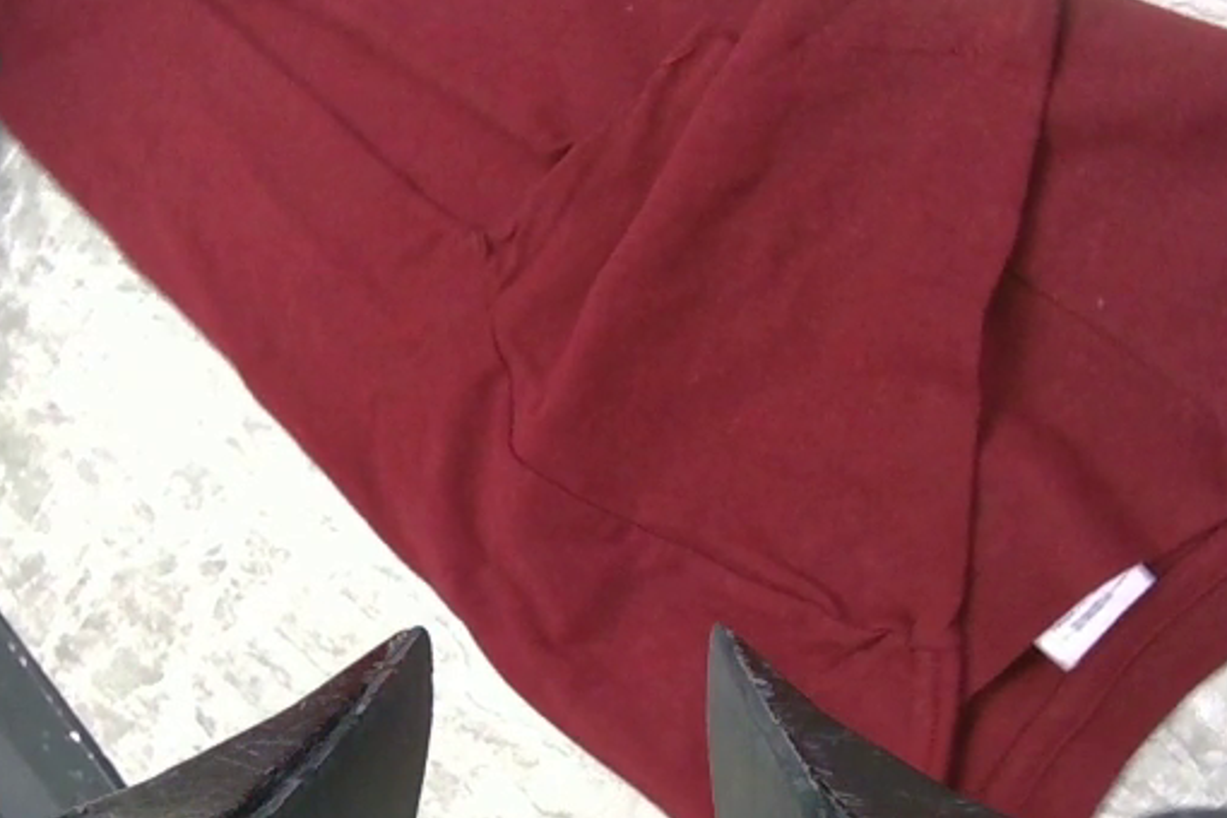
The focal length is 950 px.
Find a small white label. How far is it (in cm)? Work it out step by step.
Position in the image: (1086, 626)
Edge pixels: (1051, 658), (1143, 566)
Apparent span = sqrt((1143 - 1051)^2 + (658 - 566)^2) = 130 px
True span ≈ 3.2 cm
Depth = focal length * true span / apparent span = 950 * 3.2 / 130 = 23.4 cm
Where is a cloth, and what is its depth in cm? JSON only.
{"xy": [833, 313], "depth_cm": 26.9}
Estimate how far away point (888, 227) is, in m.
0.263
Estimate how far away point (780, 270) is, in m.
0.277
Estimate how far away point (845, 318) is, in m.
0.268
